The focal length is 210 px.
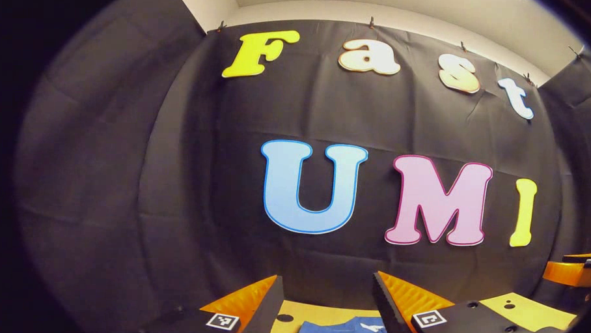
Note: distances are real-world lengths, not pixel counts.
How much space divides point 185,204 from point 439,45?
1.329 meters

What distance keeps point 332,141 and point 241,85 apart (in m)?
0.428

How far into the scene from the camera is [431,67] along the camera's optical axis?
2.009 ft

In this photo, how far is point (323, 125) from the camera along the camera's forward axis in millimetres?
655

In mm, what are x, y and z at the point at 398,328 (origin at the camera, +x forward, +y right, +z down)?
(58, 44, 84)

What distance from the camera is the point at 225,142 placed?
717mm

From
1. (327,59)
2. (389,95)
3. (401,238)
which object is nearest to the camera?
(401,238)

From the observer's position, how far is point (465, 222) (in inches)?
18.38

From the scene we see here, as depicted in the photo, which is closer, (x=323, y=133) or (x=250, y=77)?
(x=323, y=133)

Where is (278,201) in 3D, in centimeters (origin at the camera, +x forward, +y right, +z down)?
(64.4, -5.4, 12.4)

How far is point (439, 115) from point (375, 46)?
42.1 centimetres

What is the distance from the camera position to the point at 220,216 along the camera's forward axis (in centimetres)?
70.4

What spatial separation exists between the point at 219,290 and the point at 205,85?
3.150 ft

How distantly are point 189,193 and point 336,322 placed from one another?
72.9 cm

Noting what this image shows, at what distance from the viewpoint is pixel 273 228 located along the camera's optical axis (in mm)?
649

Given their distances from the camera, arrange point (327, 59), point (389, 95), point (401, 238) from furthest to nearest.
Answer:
point (327, 59), point (389, 95), point (401, 238)

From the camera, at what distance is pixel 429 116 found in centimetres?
57.4

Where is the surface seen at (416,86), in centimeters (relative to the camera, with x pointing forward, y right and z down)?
(60.7, 42.0, -33.9)

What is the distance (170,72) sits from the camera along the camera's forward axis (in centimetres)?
70.9

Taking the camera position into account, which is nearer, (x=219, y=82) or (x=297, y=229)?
(x=297, y=229)

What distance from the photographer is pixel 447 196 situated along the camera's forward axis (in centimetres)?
50.6

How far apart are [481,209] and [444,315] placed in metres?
0.671

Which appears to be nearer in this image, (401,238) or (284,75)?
(401,238)
